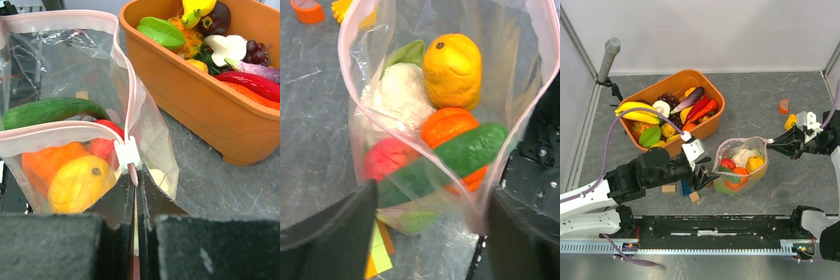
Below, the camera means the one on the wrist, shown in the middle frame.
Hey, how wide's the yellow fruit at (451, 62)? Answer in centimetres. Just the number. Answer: 5.0
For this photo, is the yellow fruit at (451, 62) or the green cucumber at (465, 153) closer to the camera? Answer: green cucumber
